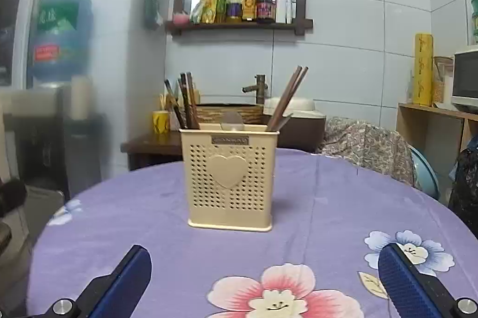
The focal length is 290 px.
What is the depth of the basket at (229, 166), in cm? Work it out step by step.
Actual span ≈ 13.2 cm
Edges: (185, 173), (272, 179)
Apparent span = sqrt((272 - 185)^2 + (179 - 173)^2) = 87 px
Depth = focal length * actual span / apparent span = 290 * 13.2 / 87 = 44.0 cm
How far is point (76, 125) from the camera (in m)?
0.91
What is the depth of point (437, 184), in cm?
112.0
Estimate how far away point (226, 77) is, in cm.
143.6
